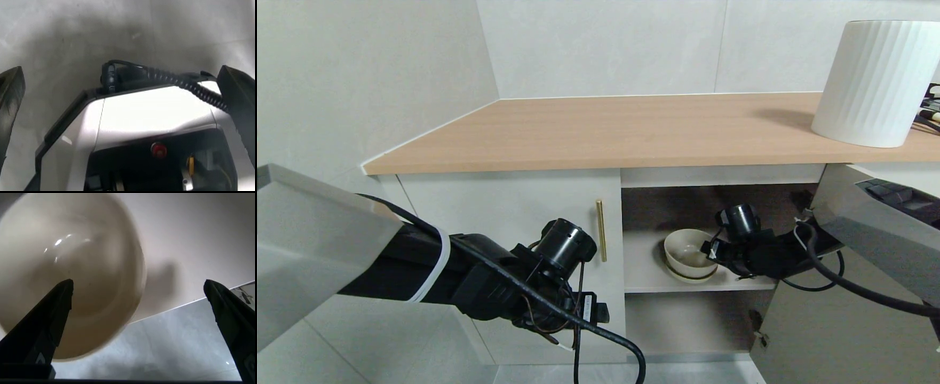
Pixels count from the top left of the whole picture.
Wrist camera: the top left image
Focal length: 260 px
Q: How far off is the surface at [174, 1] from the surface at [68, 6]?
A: 25.1 cm
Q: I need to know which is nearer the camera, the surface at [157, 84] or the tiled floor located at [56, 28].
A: The surface at [157, 84]
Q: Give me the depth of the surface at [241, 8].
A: 67.2 cm
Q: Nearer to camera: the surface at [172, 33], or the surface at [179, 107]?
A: The surface at [179, 107]
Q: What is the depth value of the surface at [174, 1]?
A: 62.7 cm
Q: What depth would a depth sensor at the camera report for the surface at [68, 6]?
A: 57.6 cm
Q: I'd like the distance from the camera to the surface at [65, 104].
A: 67.3 cm
